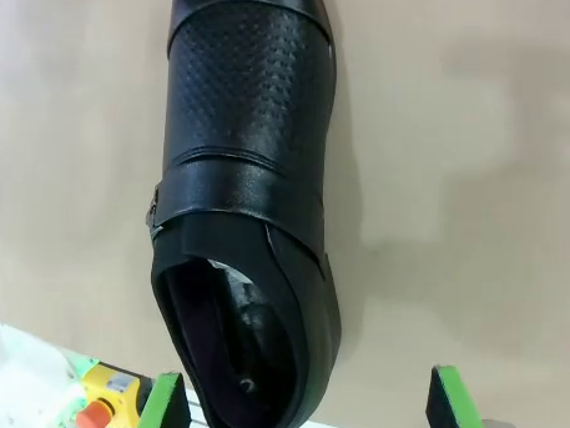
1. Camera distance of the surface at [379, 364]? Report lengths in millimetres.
~263 mm
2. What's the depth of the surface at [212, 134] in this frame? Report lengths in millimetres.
~179 mm
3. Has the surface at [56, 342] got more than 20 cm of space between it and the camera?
Yes
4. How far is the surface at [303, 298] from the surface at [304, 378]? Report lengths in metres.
~0.035 m
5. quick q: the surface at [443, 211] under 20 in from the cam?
Yes
